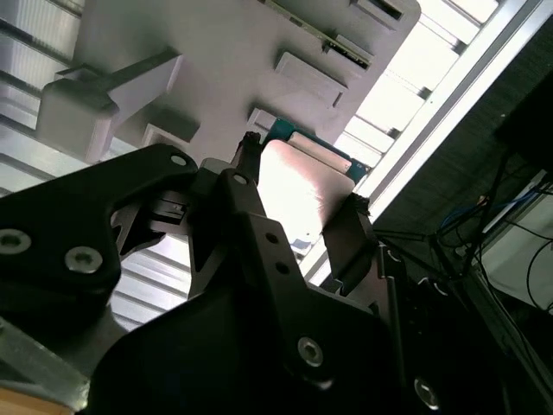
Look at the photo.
- depth from camera for the spot at pixel [312, 220]
- approx. 15.5 centimeters
- checking depth order, the spot at pixel [216, 339] or the spot at pixel [185, 92] nearer the camera?
- the spot at pixel [216, 339]
- Find the depth of the spot at pixel [519, 162].
- approx. 117.6 centimeters
- Estimate the distance between the camera and the spot at pixel [422, 39].
- approx. 25.7 centimeters
- How far away from the viewer does the spot at pixel [336, 143] sit?
- approx. 30.4 centimeters
- Looking at this photo, what's the depth of the spot at pixel [33, 243]?
- approx. 6.1 centimeters
- Between the spot at pixel [422, 39] and the spot at pixel [336, 143], how far is it?
- approx. 10.2 centimeters
- The spot at pixel [519, 162] to the spot at pixel [33, 243], how far?
- approx. 143.7 centimeters
